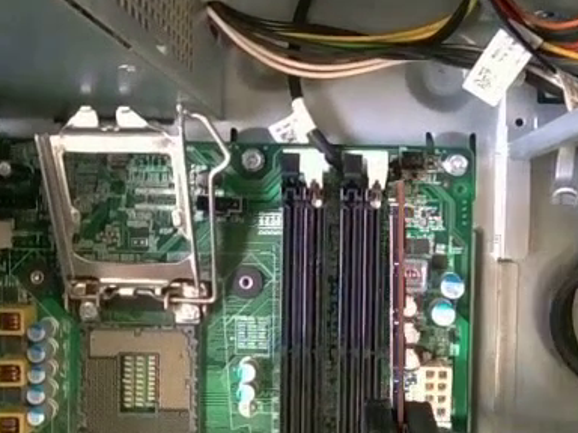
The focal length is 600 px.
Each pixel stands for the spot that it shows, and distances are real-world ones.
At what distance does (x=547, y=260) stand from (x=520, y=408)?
0.058 metres

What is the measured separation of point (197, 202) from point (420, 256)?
7.9cm

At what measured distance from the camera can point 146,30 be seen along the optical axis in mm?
145

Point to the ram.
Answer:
(398, 304)

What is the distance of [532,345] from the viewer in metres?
0.217

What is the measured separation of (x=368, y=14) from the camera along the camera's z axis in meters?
0.220

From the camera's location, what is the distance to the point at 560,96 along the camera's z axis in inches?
7.98

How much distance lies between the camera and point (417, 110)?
0.218 meters

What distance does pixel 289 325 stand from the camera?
0.207m

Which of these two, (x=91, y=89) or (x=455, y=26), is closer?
(x=91, y=89)

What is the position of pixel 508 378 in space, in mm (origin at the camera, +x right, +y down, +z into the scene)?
(83, 62, 217)

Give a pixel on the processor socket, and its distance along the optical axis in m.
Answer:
[139,387], 0.217 m

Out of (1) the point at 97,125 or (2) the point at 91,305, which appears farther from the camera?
(2) the point at 91,305

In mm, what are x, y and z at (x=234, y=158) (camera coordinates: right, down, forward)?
(-19, -20, 215)

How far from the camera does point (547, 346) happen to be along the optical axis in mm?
216

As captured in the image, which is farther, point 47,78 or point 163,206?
point 163,206

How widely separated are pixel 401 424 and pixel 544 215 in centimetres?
11.0

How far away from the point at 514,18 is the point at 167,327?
154mm

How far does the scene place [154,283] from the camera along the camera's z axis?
211 mm
